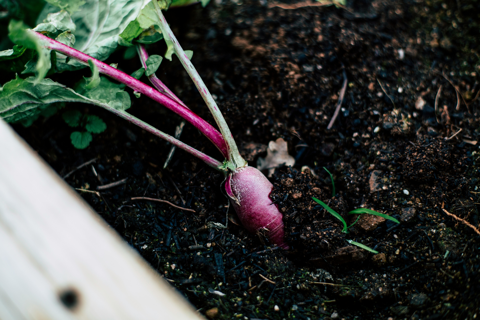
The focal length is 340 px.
true length of the twig at pixel column 162, row 201 ... 0.040 m
the green sprout at pixel column 354, row 212 vs the grass blade at pixel column 373, row 213 (larger) ... the green sprout
true length of the brown rock at pixel column 369, row 222 ... 0.018 m
depth reading for the grass blade at pixel column 373, row 213 ... 0.188 m
camera-to-brown rock at pixel column 369, row 222 distance ... 0.199 m
